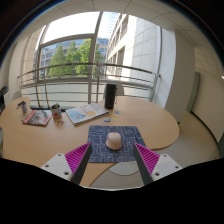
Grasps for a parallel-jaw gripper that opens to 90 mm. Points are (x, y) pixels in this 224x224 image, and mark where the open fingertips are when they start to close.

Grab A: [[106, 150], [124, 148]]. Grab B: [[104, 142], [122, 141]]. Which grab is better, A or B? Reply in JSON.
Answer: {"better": "B", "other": "slips"}

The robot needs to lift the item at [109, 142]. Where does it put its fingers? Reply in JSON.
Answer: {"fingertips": [[104, 141], [122, 141]]}

